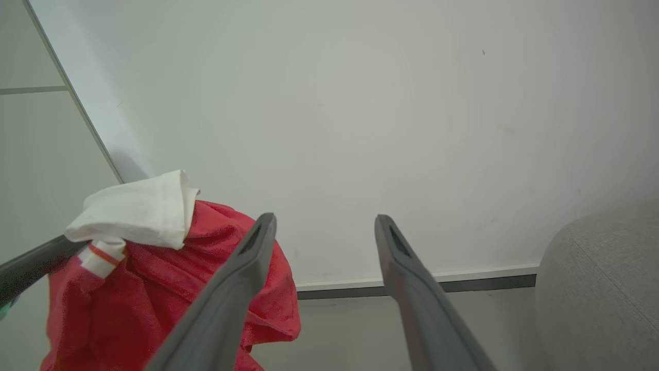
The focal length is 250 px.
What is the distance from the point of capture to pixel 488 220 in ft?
2.037

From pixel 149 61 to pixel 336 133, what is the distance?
583mm

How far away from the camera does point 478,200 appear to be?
60.8 cm

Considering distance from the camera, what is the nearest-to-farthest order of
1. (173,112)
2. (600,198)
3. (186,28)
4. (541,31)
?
(541,31)
(600,198)
(186,28)
(173,112)

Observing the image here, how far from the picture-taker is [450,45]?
493 mm

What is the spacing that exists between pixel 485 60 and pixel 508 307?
58.8cm

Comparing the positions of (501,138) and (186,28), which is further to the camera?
(186,28)

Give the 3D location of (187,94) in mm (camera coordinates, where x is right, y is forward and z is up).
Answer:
(-400, 722, 318)

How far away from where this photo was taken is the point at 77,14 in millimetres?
701

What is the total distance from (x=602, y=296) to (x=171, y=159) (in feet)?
3.468

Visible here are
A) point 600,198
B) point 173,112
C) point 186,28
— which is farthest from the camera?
point 173,112

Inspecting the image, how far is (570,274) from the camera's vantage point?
0.321 meters

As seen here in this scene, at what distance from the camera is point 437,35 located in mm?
493

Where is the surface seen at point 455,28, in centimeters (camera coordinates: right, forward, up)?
(25.2, 47.9, 34.4)

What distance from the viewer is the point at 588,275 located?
29.2cm

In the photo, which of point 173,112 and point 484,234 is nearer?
point 484,234

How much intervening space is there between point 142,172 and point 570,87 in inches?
48.93

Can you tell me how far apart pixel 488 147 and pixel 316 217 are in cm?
47.8

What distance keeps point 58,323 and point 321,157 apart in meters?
0.589

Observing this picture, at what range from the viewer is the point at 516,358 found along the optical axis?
51.7 cm

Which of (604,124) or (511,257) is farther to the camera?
(511,257)

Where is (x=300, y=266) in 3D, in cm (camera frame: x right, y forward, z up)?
(-9.3, 88.4, -21.5)

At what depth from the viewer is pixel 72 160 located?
60.8cm
